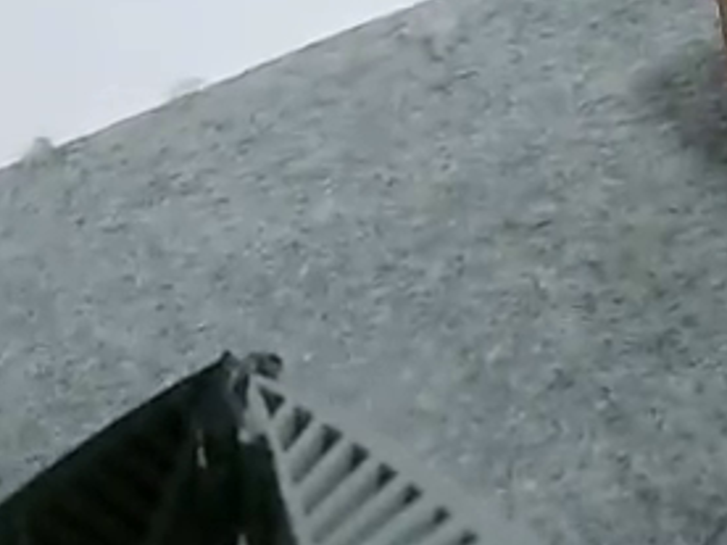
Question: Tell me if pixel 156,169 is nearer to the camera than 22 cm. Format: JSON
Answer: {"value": false}

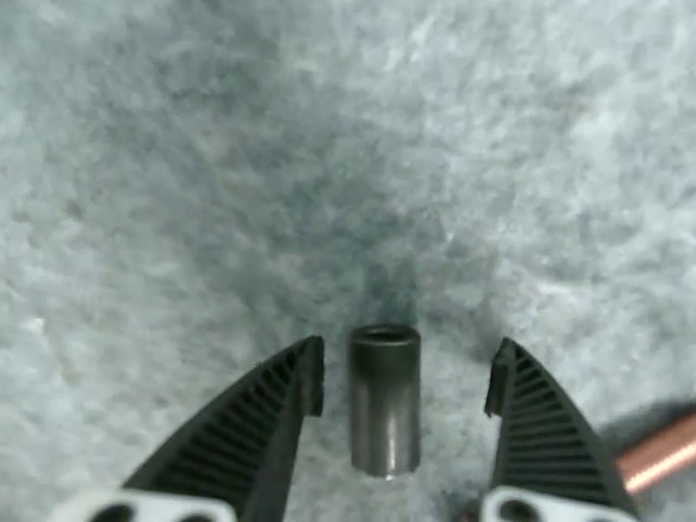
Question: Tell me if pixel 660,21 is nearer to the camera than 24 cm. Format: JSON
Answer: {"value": true}

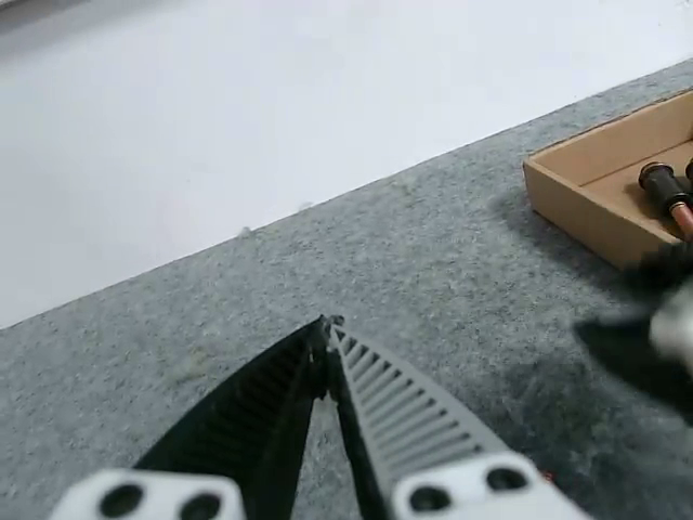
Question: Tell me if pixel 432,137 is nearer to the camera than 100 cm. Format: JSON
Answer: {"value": true}

